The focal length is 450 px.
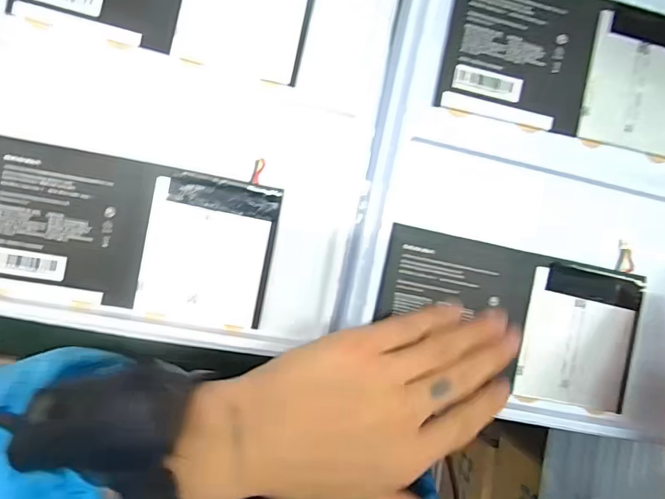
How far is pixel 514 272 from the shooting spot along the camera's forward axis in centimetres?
29.6

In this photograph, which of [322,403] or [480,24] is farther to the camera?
[480,24]

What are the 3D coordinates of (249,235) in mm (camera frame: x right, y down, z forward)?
(-53, -9, 285)

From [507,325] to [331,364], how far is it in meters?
0.121

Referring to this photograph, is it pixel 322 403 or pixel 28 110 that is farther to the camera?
pixel 28 110

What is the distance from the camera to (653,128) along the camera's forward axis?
0.985 feet

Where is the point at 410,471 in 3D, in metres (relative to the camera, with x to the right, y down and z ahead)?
(0.040, 0.115, 0.246)

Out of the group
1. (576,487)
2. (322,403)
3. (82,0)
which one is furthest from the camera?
(576,487)

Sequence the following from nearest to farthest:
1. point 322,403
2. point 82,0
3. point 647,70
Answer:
1. point 322,403
2. point 82,0
3. point 647,70

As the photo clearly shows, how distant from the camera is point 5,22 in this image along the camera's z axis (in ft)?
0.804

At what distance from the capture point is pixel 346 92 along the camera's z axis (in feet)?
0.919

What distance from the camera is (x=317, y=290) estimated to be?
293 mm

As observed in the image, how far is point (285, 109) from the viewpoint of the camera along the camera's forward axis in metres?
0.282

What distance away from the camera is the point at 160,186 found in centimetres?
27.2

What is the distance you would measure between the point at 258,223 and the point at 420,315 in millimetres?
115

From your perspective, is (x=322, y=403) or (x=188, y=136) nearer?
(x=322, y=403)

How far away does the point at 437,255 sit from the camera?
288 millimetres

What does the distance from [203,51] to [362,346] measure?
203 millimetres

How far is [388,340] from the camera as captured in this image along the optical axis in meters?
0.261

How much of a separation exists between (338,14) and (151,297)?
214mm

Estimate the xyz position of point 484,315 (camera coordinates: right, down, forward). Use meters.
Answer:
(0.094, 0.040, 0.288)

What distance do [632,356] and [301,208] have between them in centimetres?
23.8

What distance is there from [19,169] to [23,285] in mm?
70
